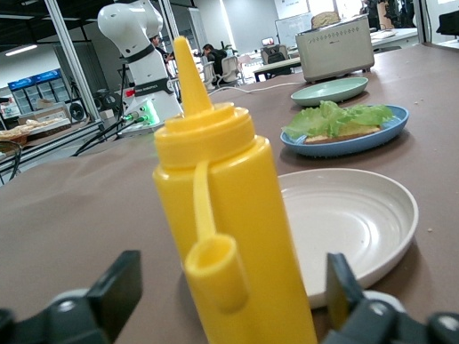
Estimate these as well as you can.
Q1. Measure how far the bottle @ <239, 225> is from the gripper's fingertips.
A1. The bottle @ <239, 225> is located 5.8 centimetres from the end effector's fingertips.

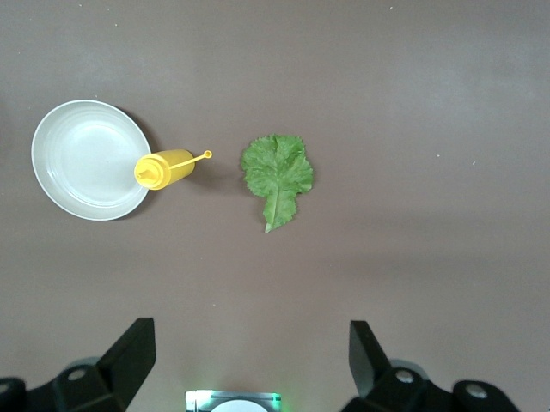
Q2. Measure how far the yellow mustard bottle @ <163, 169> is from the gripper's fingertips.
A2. The yellow mustard bottle @ <163, 169> is located 31.2 centimetres from the end effector's fingertips.

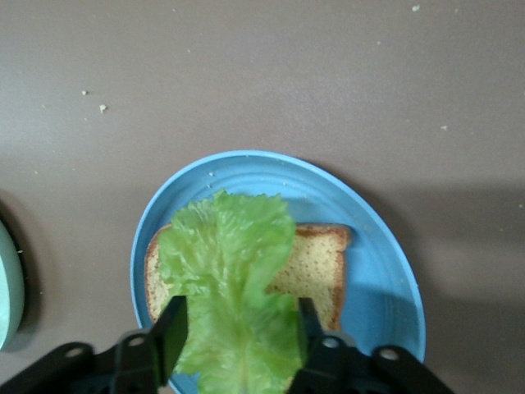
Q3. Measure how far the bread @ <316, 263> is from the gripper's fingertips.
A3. The bread @ <316, 263> is located 4.9 centimetres from the end effector's fingertips.

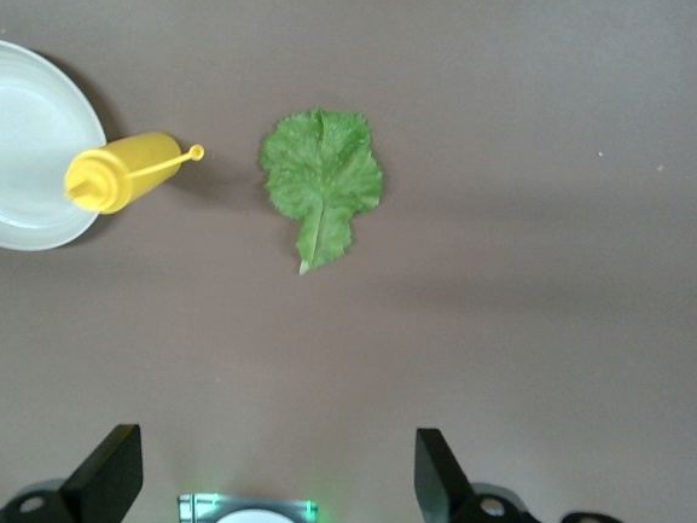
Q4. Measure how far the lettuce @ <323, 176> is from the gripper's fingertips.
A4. The lettuce @ <323, 176> is located 33.1 centimetres from the end effector's fingertips.

